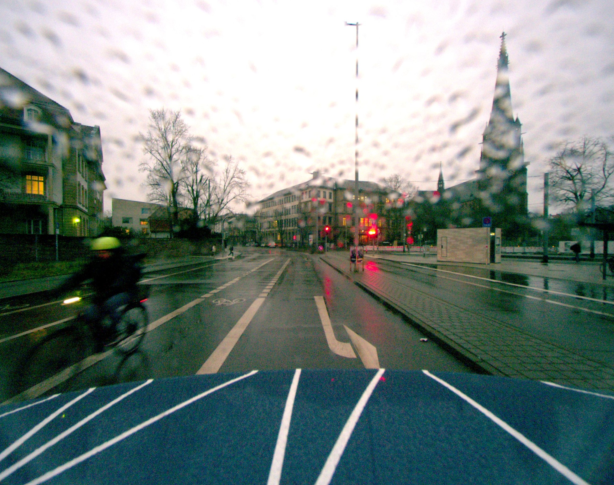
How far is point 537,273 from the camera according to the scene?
14334 millimetres

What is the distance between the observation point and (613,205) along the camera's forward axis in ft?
128

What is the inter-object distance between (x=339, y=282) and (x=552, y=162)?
58.7 metres

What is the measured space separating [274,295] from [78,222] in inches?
1445

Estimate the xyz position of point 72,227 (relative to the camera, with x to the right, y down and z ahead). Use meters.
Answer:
(-29.68, -1.83, 30.30)

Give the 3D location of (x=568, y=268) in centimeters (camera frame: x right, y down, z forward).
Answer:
(1744, 172, 1711)

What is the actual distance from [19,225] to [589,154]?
86358 millimetres

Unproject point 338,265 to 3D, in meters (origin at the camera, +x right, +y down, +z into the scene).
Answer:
(2.11, 1.58, 16.78)

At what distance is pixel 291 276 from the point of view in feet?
42.6

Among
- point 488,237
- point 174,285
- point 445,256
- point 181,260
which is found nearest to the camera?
point 174,285

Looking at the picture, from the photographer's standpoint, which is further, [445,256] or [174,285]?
[445,256]

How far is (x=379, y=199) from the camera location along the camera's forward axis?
247 ft

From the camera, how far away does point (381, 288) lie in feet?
27.3

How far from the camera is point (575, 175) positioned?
4500 centimetres

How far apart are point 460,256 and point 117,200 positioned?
89486 mm

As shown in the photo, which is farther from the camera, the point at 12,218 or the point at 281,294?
the point at 12,218

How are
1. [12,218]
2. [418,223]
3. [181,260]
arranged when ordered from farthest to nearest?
1. [418,223]
2. [12,218]
3. [181,260]

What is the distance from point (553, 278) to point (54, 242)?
114 ft

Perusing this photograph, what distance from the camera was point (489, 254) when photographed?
18.7 metres

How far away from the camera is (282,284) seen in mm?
10359

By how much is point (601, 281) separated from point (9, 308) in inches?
887

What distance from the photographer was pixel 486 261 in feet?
61.7

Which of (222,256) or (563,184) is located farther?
(563,184)
